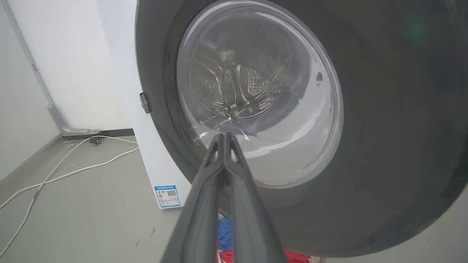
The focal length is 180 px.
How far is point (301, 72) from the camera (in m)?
0.465
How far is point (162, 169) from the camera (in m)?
0.551
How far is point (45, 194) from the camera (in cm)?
74.4
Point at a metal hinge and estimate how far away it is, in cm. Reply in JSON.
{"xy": [143, 97], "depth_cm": 40.2}
